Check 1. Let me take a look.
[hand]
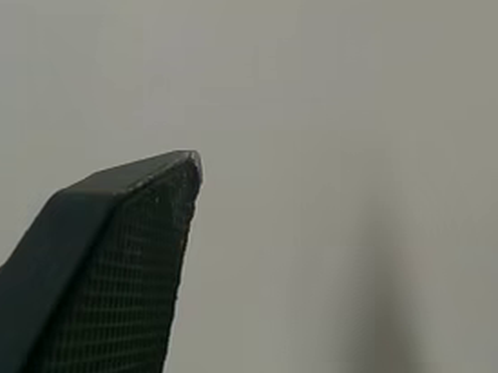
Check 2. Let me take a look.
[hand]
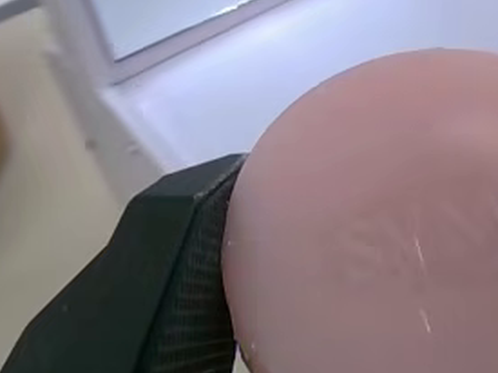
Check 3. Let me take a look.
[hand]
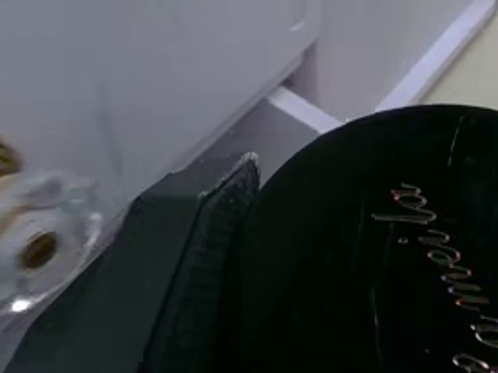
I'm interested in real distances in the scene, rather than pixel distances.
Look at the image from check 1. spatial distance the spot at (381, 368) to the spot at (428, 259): 0.027 meters.
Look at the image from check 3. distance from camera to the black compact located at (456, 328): 0.071 meters.
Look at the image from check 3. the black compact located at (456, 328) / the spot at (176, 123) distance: 0.059 meters.
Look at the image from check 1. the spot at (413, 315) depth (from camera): 0.163 meters.
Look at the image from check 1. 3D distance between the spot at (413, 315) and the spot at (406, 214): 0.025 meters.
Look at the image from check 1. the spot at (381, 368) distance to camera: 0.161 meters.
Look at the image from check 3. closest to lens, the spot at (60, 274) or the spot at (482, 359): The spot at (482, 359).
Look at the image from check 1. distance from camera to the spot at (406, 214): 0.174 meters.
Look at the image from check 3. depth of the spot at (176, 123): 0.114 meters.
